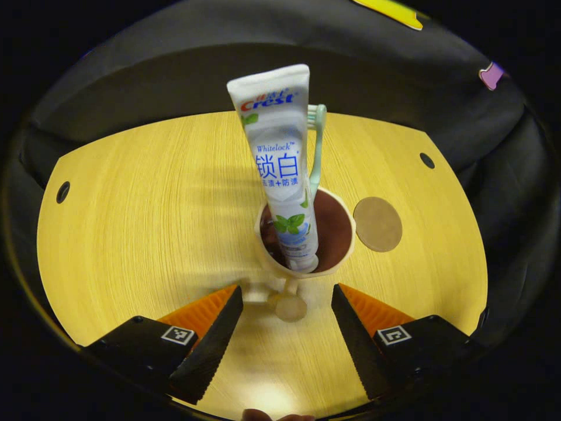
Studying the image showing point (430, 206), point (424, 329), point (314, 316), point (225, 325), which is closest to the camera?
point (424, 329)

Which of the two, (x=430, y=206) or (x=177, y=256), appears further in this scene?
(x=430, y=206)

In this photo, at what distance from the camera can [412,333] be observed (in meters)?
0.05

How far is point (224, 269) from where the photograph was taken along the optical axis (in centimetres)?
19.9

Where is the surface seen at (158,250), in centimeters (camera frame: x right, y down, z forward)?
(-15.4, 5.5, 19.2)

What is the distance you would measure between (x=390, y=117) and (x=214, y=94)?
1.309 ft

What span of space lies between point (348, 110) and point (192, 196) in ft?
1.18

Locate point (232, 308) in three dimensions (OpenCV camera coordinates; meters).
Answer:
(-0.037, 0.083, 0.120)

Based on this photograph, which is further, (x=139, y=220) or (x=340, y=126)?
(x=340, y=126)

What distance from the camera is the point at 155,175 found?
23.2cm

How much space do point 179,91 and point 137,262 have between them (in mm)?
298

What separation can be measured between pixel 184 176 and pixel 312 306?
0.846 ft

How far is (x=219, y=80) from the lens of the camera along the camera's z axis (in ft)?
0.71

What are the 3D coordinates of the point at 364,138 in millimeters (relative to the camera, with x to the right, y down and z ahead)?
(170, -171, 330)

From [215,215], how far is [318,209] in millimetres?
130

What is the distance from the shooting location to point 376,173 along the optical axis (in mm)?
293

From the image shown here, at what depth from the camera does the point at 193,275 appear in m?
0.19

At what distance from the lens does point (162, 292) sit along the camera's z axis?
17.2 cm

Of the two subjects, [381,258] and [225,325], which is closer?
[225,325]

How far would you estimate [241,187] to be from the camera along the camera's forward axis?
0.25 m

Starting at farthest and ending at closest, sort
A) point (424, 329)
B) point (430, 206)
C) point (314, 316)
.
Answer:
point (430, 206) > point (314, 316) > point (424, 329)

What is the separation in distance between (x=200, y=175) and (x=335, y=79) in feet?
0.96

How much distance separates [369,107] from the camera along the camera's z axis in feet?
1.05
